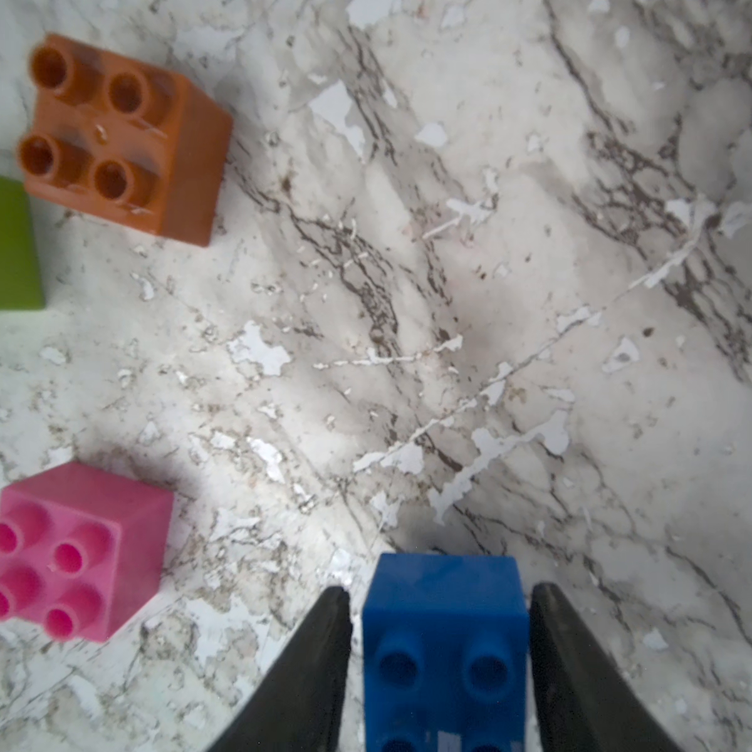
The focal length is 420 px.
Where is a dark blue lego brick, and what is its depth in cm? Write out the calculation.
Position in the image: (445, 606)
Endpoints: (363, 652), (526, 652)
Apparent span = 526 - 363 = 163 px
True span ≈ 3.1 cm
Depth = focal length * true span / apparent span = 420 * 3.1 / 163 = 8.0 cm
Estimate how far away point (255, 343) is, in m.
0.113
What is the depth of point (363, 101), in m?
0.103
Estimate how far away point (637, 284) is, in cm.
10.6
